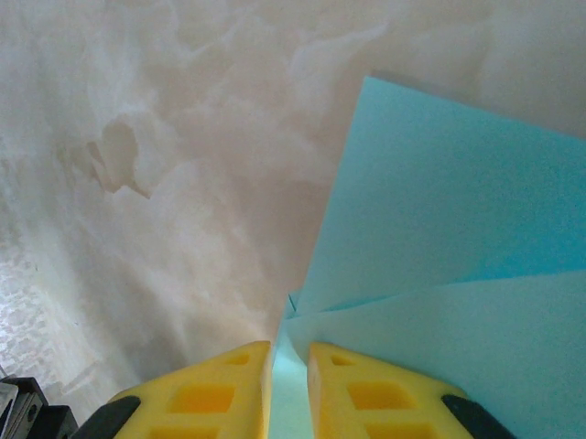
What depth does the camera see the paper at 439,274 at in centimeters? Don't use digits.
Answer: seven centimetres
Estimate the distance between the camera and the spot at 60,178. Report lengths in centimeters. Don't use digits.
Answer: seventeen centimetres
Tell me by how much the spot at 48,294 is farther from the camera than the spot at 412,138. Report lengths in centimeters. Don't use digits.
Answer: seventeen centimetres
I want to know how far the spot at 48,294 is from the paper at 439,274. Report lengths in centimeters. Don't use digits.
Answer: twenty-six centimetres
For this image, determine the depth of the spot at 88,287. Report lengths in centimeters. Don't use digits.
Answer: nineteen centimetres
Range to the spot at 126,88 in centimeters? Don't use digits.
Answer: twelve centimetres
